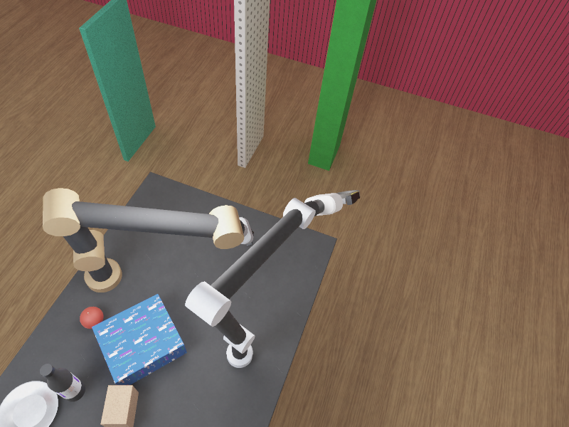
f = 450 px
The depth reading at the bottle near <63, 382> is 1.19 meters.
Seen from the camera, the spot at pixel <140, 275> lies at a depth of 1.55 meters.
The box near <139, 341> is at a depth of 1.34 meters.
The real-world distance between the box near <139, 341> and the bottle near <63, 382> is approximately 0.22 meters.
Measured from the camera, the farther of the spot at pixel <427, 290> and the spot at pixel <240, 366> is the spot at pixel <427, 290>.
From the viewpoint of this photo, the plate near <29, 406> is 1.29 meters away.
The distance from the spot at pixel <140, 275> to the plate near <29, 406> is 0.49 meters.
